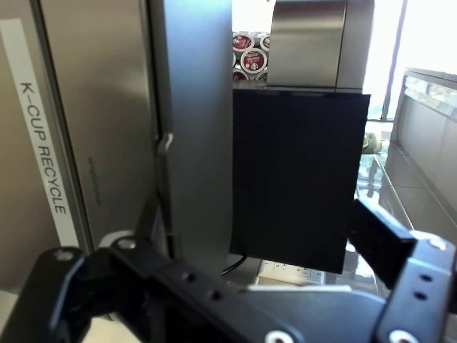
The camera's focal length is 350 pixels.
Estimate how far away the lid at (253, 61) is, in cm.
67.2
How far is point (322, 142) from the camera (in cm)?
41.2
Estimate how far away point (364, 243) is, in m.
0.15
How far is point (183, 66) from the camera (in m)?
0.15
